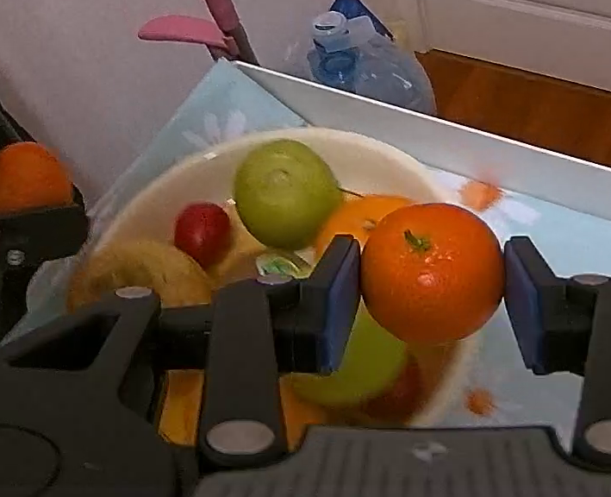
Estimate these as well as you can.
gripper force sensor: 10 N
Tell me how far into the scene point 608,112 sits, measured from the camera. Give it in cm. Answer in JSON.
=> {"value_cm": 128.3}
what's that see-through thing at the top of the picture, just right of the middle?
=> a clear plastic bottle
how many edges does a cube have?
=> a cube has twelve edges.
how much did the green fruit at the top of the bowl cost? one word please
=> unknown
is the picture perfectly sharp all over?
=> no, parts are blurry
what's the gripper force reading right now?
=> 10 newtons
